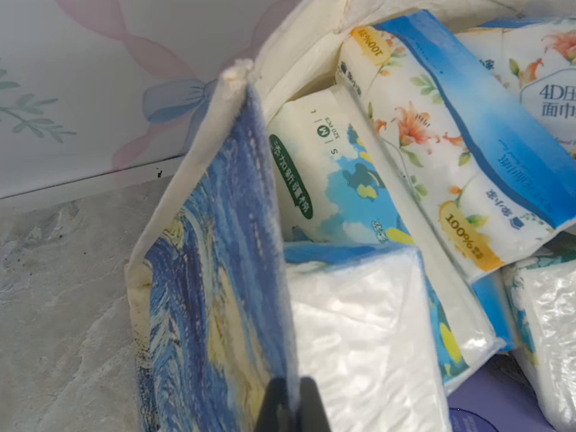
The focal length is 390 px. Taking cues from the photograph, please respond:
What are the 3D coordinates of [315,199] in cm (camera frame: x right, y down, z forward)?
(1.3, -0.8, 18.7)

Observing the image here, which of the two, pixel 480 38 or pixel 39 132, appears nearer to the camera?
pixel 480 38

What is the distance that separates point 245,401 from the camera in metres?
0.128

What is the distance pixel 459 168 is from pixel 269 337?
0.392ft

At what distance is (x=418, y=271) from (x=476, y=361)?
2.88 inches

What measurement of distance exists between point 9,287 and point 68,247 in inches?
1.91

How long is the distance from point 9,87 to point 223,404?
0.257m

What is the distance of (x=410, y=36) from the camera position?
20.0cm

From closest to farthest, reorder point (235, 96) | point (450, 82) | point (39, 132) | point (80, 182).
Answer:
point (235, 96)
point (450, 82)
point (39, 132)
point (80, 182)

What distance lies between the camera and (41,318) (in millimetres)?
322

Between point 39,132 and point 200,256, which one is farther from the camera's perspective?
point 39,132

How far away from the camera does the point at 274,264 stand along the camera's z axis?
10.1 centimetres

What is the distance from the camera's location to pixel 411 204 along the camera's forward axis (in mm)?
186

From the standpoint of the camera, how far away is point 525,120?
7.18 inches

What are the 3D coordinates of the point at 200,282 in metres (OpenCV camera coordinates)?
(-0.034, 0.024, 0.159)

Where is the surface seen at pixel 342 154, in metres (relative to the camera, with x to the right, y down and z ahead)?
(0.027, -0.029, 0.188)

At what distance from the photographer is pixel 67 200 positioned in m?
0.365

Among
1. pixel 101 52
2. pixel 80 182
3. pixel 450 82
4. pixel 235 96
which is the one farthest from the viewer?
pixel 80 182

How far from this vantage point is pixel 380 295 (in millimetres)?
123

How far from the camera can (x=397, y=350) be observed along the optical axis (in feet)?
0.411

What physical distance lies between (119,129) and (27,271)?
13.3cm
